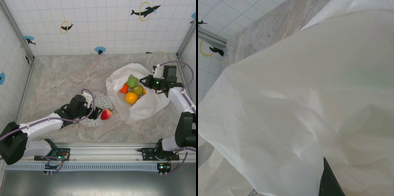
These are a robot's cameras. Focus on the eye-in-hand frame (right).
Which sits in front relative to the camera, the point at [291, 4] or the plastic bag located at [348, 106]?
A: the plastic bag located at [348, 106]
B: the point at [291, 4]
A: the plastic bag located at [348, 106]
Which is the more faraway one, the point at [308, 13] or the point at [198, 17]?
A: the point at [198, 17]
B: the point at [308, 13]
A: the point at [198, 17]
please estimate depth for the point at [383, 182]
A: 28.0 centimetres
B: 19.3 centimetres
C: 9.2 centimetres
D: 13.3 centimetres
B: 19.3 centimetres
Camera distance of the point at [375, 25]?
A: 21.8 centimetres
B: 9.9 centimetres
A: 21.8 centimetres
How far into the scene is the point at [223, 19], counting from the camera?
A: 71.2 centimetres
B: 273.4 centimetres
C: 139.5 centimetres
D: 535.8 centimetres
A: 71.2 centimetres
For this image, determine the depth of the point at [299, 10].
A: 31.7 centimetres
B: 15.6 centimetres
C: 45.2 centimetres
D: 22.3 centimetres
C: 45.2 centimetres
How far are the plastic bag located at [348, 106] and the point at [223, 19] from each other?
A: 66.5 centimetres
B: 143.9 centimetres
A: 66.5 centimetres
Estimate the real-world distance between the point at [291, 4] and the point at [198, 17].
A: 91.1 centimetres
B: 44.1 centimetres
B: 44.1 centimetres
